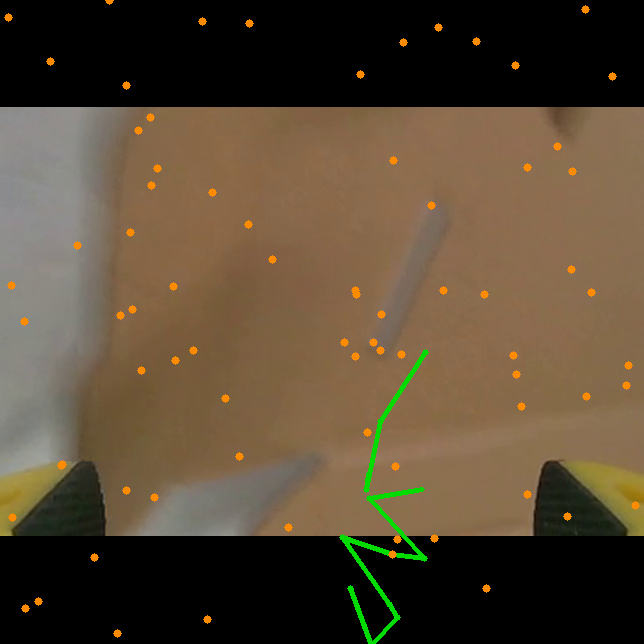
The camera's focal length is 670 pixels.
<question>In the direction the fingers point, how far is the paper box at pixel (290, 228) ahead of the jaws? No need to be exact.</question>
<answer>9 centimeters</answer>
